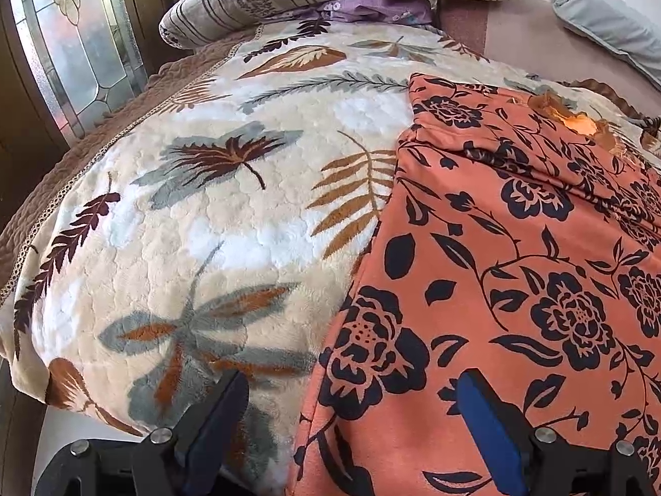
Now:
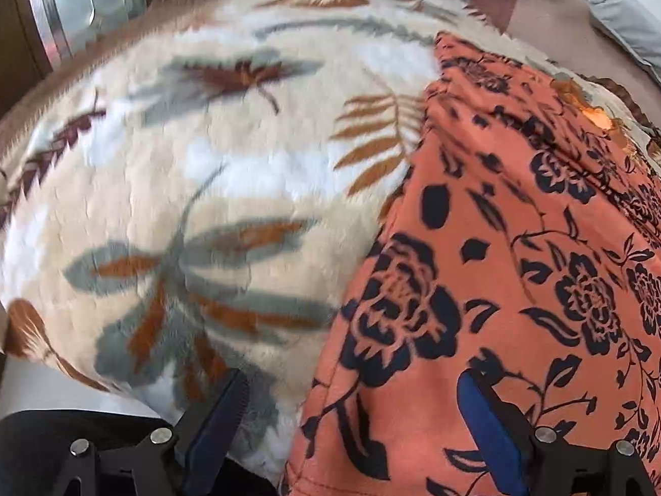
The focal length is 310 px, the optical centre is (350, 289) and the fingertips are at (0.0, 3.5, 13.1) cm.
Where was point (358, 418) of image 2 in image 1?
[338, 446]
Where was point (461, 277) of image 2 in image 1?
[427, 318]
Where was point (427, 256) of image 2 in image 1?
[391, 303]
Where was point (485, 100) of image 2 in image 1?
[455, 138]
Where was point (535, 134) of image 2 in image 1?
[509, 161]
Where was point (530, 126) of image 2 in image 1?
[502, 154]
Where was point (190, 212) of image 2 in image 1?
[197, 285]
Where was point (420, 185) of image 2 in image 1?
[385, 239]
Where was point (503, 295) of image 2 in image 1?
[472, 328]
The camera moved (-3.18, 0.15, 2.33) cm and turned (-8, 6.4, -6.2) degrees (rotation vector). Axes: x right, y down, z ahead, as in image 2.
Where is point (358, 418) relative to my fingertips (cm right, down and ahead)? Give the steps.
Same point in image 1: (338, 446)
Lens distortion: noticeable, but triangulation still works here
Corrected for the turn = (338, 446) rotated by (8, -6.4, 6.2) degrees = (291, 393)
Shift in x = 291 - 358 = -67 px
Pixels from centre = 291 - 350 = -59 px
Depth = (focal length * move right - pixels from centre * move ahead) / shift = (310 * (-3.18) - (-59) * 2.33) / (-67) = (-985.8 - (-137.47)) / (-67) = -848.33 / (-67) = 12.7 cm
Right of the camera ≈ 0.4 cm
Down from the camera ≈ 5.6 cm
Offset = (right, down, depth) - fingertips = (0.4, 5.6, 12.7) - (0.0, 3.5, 13.1) = (0.4, 2.1, -0.4) cm
Would the fingertips close on that exact spot? no
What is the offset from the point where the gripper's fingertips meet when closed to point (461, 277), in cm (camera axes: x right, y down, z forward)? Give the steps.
Same point in image 1: (427, 318)
Lens distortion: small
Corrected for the turn = (427, 318) rotated by (8, -6.4, 6.2) degrees = (390, 281)
Shift in x = 390 - 461 = -71 px
Pixels from centre = 390 - 350 = 40 px
Depth = (focal length * move right - pixels from centre * move ahead) / shift = (310 * (-3.18) - 40 * 2.33) / (-71) = (-985.8 - 93.2) / (-71) = -1079 / (-71) = 15.2 cm
Right of the camera ≈ 5.7 cm
Down from the camera ≈ -0.6 cm
Offset = (right, down, depth) - fingertips = (5.7, -0.6, 15.2) - (0.0, 3.5, 13.1) = (5.7, -4.1, 2.1) cm
Would the fingertips close on that exact spot? no
